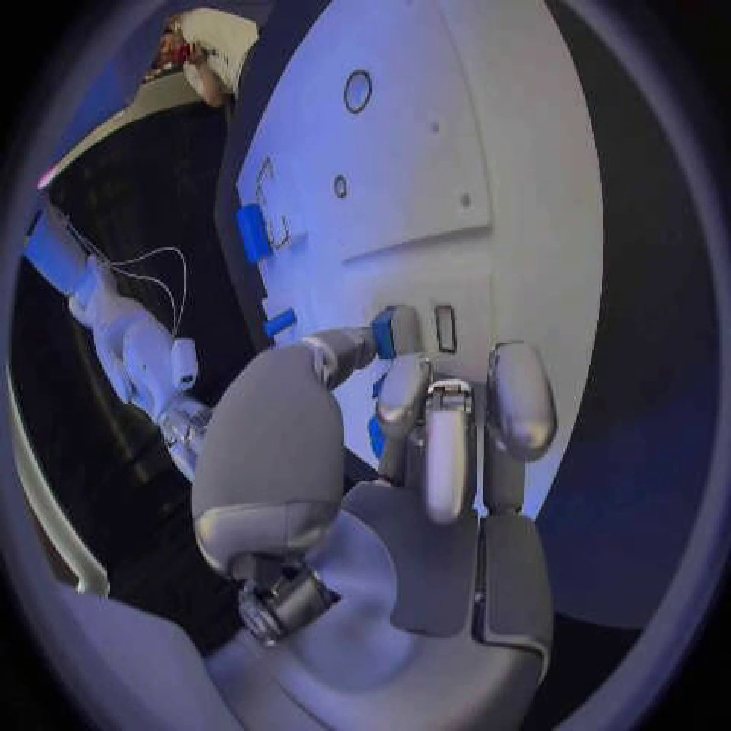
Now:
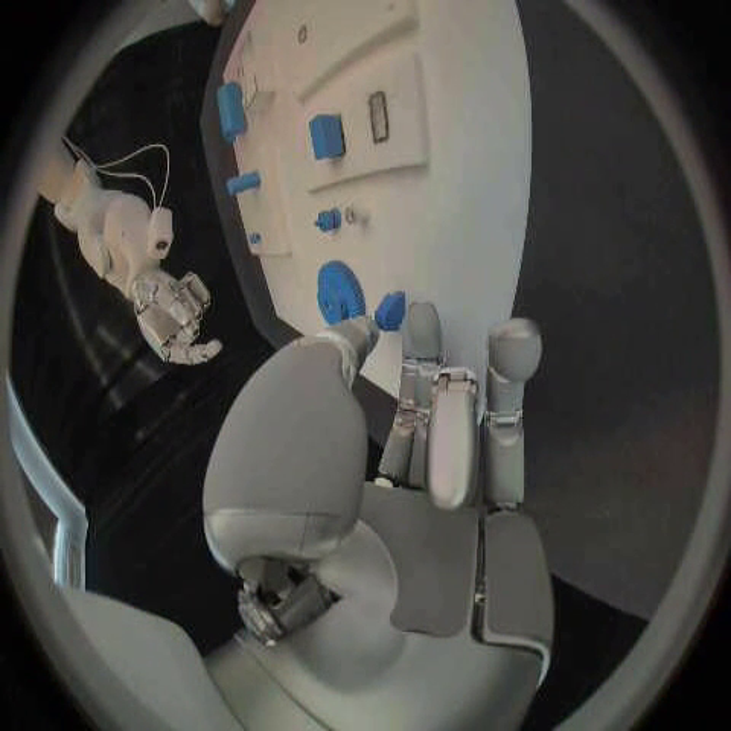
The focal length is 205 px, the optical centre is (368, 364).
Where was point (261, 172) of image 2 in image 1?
[296, 311]
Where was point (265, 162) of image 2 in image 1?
[300, 302]
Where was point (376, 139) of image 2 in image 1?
[442, 347]
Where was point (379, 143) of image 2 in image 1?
[445, 353]
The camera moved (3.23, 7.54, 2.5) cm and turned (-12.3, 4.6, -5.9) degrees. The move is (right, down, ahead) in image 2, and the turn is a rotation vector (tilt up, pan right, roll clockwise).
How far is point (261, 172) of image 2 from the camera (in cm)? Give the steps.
Match in image 1: (296, 311)
Lens distortion: too large to triangulate
Depth by eye ≈ 19.3 cm
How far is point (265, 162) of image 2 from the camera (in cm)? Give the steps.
Match in image 1: (300, 302)
Lens distortion: too large to triangulate
Depth by eye ≈ 17.9 cm
